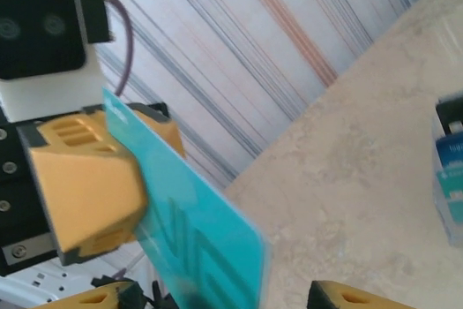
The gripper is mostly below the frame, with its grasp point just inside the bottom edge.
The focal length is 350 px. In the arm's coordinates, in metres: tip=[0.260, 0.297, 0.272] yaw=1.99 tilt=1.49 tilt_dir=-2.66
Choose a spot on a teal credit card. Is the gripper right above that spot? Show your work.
Teal credit card: at (197, 253)
Going straight down, the gripper lands at: (224, 297)
Offset right in the image: about 0.005 m, ignoring height (the point only appears left of the landing spot because of the viewpoint)
Offset up in the image: about 0.000 m
Image right, in the arm's axes = (cos(yaw), sin(yaw)) = (cos(1.99), sin(1.99)) = (-0.407, 0.913)
Image up, in the arm's axes = (-sin(yaw), cos(yaw)) = (-0.913, -0.407)
Move = offset right * image right + offset up * image up = 0.005 * (-0.407, 0.913) + 0.000 * (-0.913, -0.407) = (-0.002, 0.005) m
Goal = tip + move = (0.260, 0.297) + (-0.002, 0.005) = (0.258, 0.302) m
Distance to move = sqrt((-0.002)^2 + 0.005^2) = 0.005 m
Lined up (within 0.02 m)? 0.005 < 0.02, so yes
